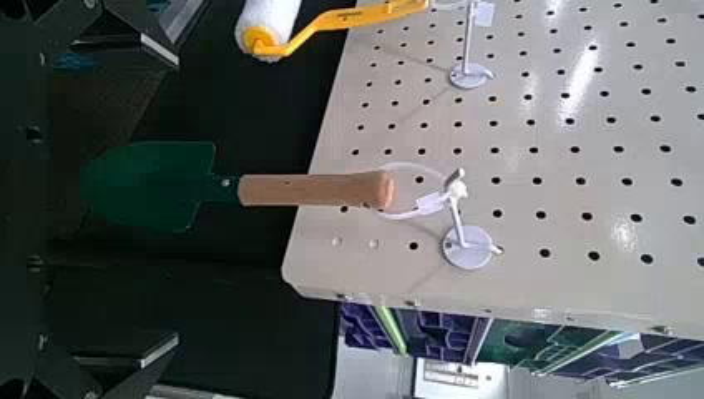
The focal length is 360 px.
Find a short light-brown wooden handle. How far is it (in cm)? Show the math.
Position in the image: (356, 188)
Edge pixels: (315, 175), (315, 205)
Span in the image = 205 - 175 = 30 px
Actual span ~ 1.6 cm
Depth = focal length * actual span / span in the image = 360 * 1.6 / 30 = 19.2 cm
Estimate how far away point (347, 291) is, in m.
0.25
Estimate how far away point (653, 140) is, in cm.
26.2
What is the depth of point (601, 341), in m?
0.32
